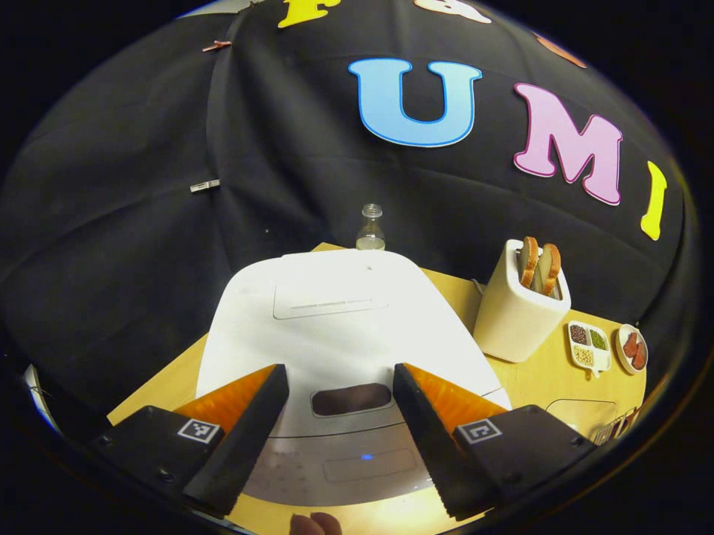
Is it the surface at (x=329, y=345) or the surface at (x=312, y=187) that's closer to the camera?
the surface at (x=329, y=345)
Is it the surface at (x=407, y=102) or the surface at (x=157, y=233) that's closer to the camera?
the surface at (x=407, y=102)
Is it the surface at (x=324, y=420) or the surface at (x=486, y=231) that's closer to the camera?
the surface at (x=324, y=420)
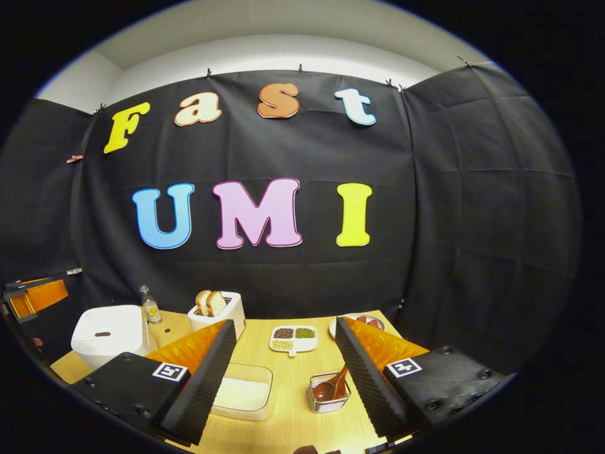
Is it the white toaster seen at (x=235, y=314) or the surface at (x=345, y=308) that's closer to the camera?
the white toaster seen at (x=235, y=314)
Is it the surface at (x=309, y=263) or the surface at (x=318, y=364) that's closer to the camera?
the surface at (x=318, y=364)
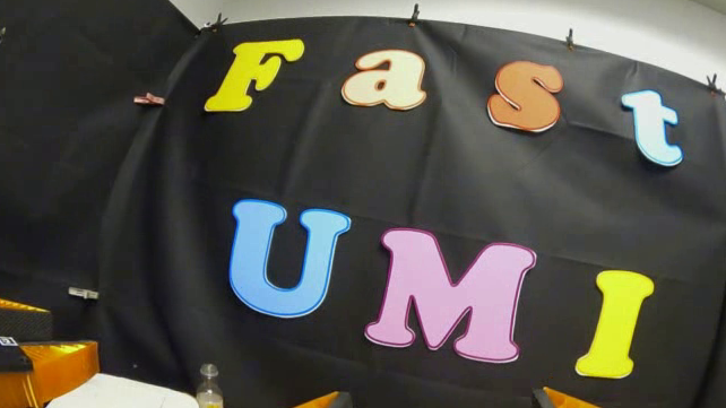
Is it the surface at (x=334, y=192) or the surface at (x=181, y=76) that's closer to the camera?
the surface at (x=334, y=192)
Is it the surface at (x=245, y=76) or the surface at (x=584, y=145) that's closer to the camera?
the surface at (x=584, y=145)
